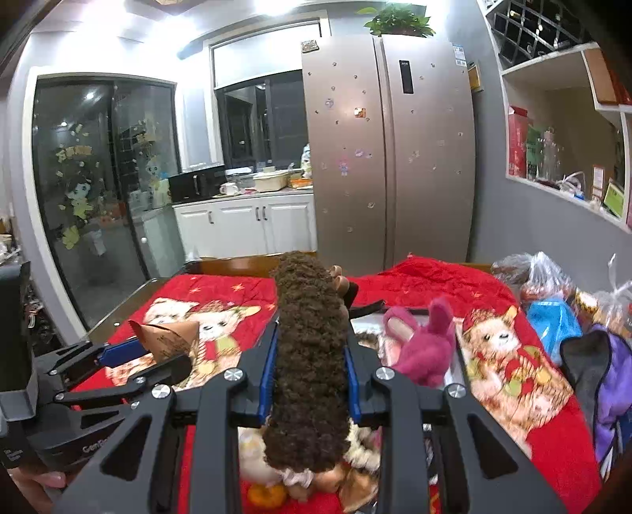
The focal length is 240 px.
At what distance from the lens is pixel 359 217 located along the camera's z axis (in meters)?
1.27

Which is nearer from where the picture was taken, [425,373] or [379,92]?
[425,373]

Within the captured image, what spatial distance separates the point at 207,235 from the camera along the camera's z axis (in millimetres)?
1985

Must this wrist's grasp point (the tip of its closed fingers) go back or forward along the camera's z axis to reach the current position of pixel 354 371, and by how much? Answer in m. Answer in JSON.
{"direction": "back", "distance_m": 0.043}

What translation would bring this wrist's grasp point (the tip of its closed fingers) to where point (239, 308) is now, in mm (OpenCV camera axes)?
(-152, 61, 379)

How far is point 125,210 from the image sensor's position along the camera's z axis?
149.7 cm

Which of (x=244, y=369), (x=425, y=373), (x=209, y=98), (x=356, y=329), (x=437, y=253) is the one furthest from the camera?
(x=209, y=98)

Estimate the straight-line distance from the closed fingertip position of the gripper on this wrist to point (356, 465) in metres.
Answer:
0.17

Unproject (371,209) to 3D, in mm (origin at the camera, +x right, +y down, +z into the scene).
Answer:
(329, -291, 1233)

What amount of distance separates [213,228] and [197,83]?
5.038ft

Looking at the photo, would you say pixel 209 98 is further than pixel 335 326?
Yes

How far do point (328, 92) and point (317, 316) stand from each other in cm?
126.0

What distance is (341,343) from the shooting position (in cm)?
10.0

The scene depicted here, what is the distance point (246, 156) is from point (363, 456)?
2372 mm

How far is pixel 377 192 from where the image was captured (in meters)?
1.19

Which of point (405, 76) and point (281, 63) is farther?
point (281, 63)

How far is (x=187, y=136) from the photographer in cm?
198.8

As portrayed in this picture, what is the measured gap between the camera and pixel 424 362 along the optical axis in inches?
9.05

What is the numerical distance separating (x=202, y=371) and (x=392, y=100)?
1296 mm

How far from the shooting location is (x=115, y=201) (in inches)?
55.25

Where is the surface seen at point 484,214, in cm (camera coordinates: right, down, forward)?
(94.0, -26.7, 103.0)

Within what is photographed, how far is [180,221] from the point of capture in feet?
6.48

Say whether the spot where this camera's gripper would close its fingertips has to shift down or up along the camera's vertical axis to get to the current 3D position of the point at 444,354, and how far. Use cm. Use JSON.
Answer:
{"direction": "down", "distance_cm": 6.9}

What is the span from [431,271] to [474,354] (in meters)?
0.25

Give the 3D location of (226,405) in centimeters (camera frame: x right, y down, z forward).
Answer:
(-2.6, 4.3, 6.2)

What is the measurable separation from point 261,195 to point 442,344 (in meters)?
1.70

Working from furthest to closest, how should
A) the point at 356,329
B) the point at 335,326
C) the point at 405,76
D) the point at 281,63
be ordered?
the point at 281,63, the point at 405,76, the point at 356,329, the point at 335,326
